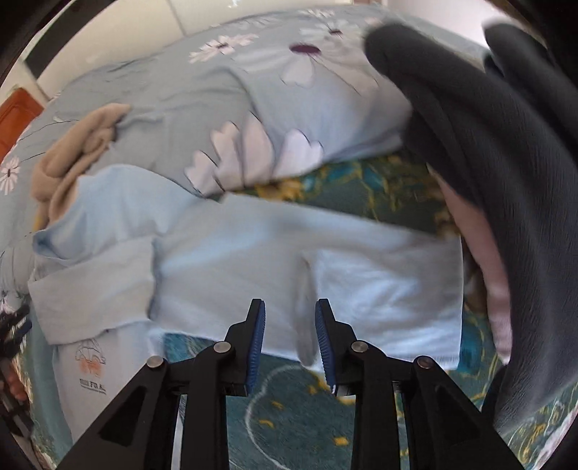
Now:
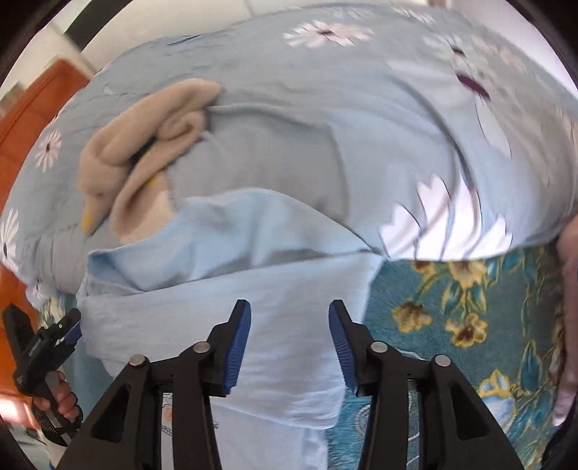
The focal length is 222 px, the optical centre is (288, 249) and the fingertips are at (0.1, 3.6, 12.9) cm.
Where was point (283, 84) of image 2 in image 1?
[159, 97]
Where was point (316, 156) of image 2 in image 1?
[155, 138]
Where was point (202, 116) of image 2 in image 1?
[111, 131]
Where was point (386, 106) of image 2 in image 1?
[208, 90]
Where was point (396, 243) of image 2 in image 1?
[200, 178]
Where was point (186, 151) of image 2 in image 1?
[97, 158]
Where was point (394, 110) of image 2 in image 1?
[212, 90]
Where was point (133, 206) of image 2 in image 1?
[64, 202]
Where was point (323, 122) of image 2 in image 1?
[162, 115]
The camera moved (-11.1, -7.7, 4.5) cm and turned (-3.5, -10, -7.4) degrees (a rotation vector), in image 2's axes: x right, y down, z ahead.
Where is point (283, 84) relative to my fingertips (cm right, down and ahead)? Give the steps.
In image 1: (159, 97)
Lens distortion: too large to triangulate
Estimated depth ≈ 18.5 cm
Right of the camera ≈ -0.5 cm
Down from the camera ≈ -17.1 cm
Offset = (right, down, depth) − fingertips = (-0.5, -17.1, 18.5) − (0.1, 3.6, 12.9) = (-0.6, -20.7, 5.6) cm
Would the fingertips close on that exact spot? no
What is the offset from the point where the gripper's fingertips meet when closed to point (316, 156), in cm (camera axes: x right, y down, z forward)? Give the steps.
In image 1: (155, 138)
Lens distortion: too large to triangulate
Estimated depth ≈ 14.6 cm
Right of the camera ≈ 2.0 cm
Down from the camera ≈ -6.6 cm
Offset = (right, down, depth) − fingertips = (2.0, -6.6, 14.6) − (0.1, 3.6, 12.9) = (1.9, -10.2, 1.7) cm
Would the fingertips close on that exact spot? no
